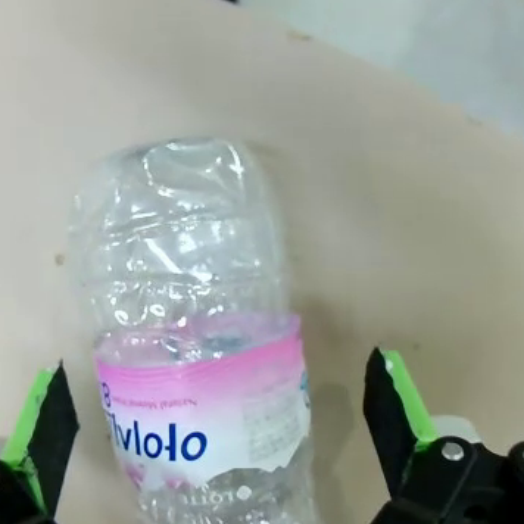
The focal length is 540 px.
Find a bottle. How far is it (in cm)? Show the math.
Position in the image: (177, 246)
Edge pixels: (98, 375), (300, 334)
Size in the image = sqrt((300 - 98)^2 + (375 - 334)^2) = 206 px
Physical size: about 4.9 cm
Distance from the camera = focal length * physical size / size in the image = 540 * 4.9 / 206 = 12.8 cm
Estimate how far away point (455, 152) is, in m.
0.156
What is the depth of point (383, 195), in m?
0.159
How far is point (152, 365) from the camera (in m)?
0.117
